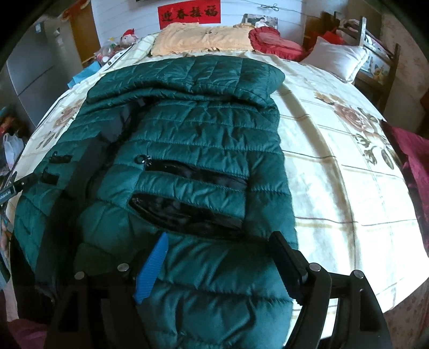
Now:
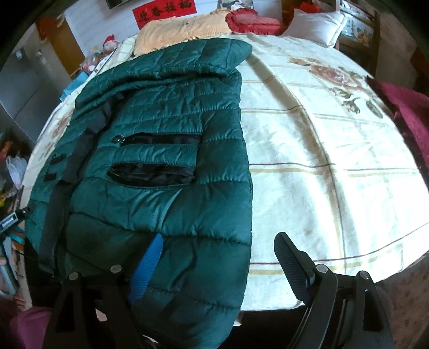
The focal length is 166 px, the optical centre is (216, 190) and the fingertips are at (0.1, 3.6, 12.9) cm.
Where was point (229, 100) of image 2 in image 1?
[275, 143]
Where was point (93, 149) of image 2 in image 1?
[108, 163]
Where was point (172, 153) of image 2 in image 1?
[217, 198]
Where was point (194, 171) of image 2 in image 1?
[242, 224]
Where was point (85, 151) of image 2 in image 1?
[97, 163]
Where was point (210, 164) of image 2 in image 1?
[262, 221]
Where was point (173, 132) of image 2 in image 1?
[215, 169]
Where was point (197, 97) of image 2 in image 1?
[238, 129]
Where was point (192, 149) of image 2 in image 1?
[239, 197]
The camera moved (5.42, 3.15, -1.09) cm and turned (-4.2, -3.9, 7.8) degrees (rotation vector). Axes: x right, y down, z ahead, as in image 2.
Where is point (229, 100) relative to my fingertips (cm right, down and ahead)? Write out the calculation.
In image 1: (275, 143)
Lens distortion: noticeable, but triangulation still works here
With the camera's turn undone = (275, 143) rotated by (4.2, 3.9, -7.8) degrees = (282, 119)
Parallax in x = 282 - 229 = 53 px
Pixels from centre = 282 - 216 = 66 px
Depth = (focal length × move right - pixels from centre × move ahead) / parallax = (166 × 5.42 - 66 × (-1.09)) / 53 = (899.72 - (-71.94)) / 53 = 971.66 / 53 = 18.3 cm
Right of the camera ≈ 1.7 cm
Down from the camera ≈ -11.1 cm
Offset = (right, down, depth) - fingertips = (1.7, -11.1, 18.3) - (0.1, 3.6, 12.9) = (1.6, -14.7, 5.4) cm
If I closed now, would that point be between the fingertips? no
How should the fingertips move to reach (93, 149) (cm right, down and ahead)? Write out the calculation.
In image 1: (108, 163)
Lens distortion: too large to triangulate
Estimated depth ≈ 18.6 cm
Right of the camera ≈ -17.8 cm
Down from the camera ≈ -5.9 cm
Offset = (right, down, depth) - fingertips = (-17.8, -5.9, 18.6) - (0.1, 3.6, 12.9) = (-17.9, -9.5, 5.7) cm
If I closed now, would that point be between the fingertips? no
